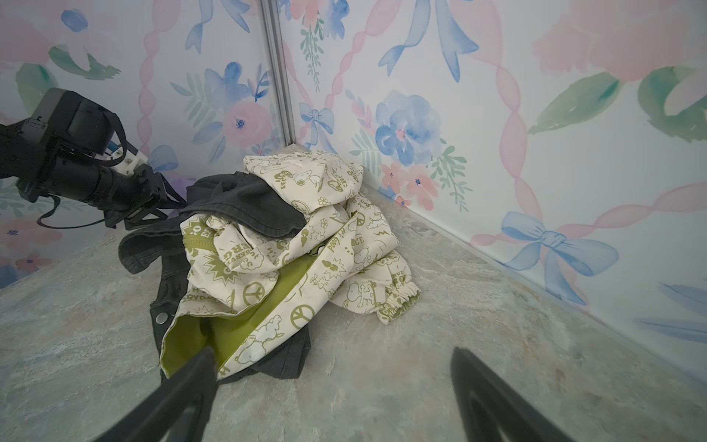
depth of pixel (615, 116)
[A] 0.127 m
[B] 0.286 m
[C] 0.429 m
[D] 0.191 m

B

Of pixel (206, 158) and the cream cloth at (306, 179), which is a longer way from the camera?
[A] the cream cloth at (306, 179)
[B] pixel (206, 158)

B

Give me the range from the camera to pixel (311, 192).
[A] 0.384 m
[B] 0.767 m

A

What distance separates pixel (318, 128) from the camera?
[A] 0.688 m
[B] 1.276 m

A

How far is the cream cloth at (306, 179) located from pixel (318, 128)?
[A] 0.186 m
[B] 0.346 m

B

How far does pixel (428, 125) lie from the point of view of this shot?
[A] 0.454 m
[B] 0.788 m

A

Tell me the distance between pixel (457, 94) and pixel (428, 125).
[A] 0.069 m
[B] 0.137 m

A

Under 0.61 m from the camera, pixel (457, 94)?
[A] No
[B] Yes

B

